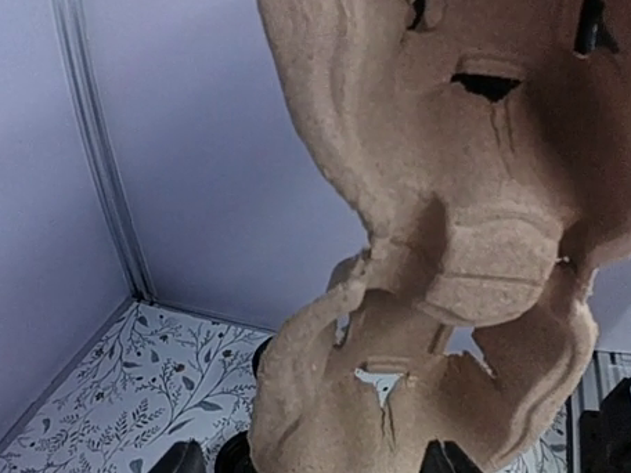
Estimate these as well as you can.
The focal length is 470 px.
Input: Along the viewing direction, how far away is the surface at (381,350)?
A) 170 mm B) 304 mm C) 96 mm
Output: A)
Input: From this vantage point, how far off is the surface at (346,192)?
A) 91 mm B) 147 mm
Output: A)
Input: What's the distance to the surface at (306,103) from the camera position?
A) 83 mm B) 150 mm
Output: A)
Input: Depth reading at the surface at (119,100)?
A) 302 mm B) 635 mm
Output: B)
